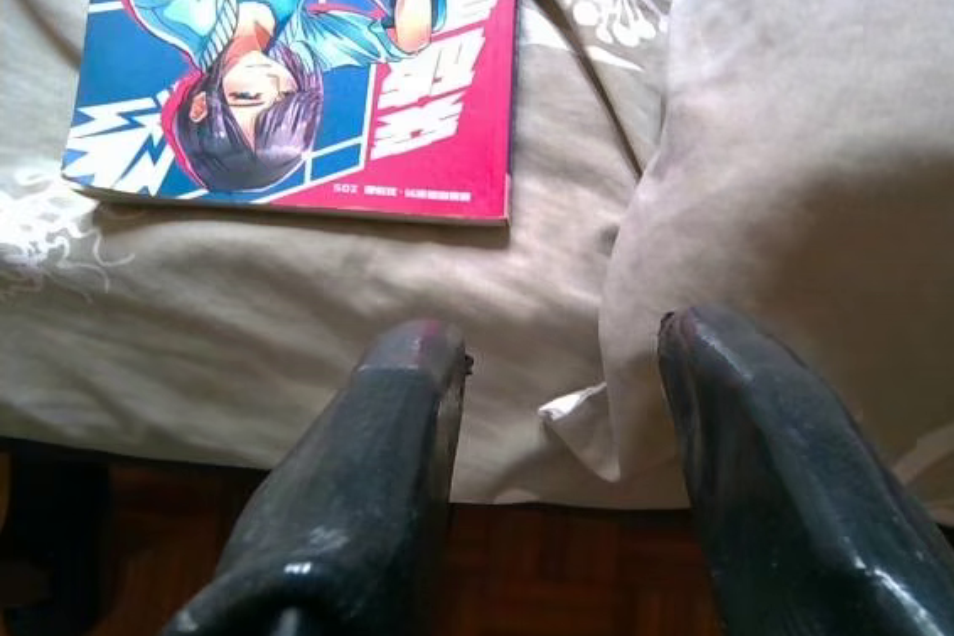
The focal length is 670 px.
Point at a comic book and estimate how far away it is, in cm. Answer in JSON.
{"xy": [302, 54], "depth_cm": 24.1}
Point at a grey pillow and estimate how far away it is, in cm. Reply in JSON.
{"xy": [843, 154], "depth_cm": 15.7}
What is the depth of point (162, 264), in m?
0.24
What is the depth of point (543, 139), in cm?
24.6
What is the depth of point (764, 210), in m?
0.17
